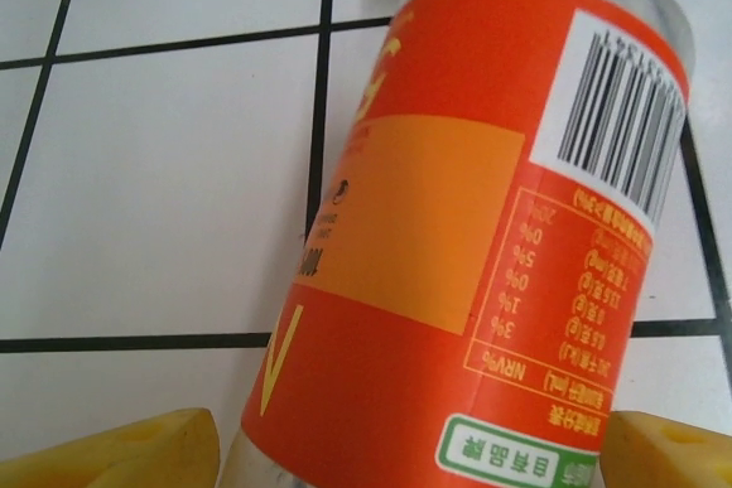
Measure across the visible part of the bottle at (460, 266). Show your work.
Physical size ≈ 5.0 cm
Opposite edges: (314, 227), (633, 314)
Apparent size = √((633 − 314)² + (314 − 227)²) = 331 px
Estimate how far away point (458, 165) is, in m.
0.070
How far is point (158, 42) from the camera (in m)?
0.168
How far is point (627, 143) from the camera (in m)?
0.072
